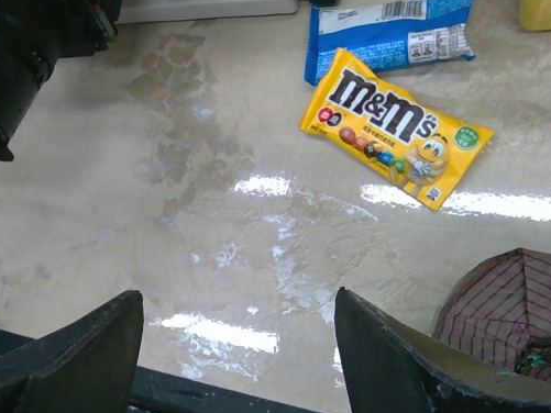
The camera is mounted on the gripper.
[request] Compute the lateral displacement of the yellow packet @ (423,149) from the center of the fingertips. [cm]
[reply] right: 13 cm
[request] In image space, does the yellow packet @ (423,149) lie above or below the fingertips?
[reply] above
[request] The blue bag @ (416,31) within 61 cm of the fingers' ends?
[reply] yes
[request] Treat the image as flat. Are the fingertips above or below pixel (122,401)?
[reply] above
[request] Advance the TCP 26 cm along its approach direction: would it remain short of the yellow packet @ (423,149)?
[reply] no
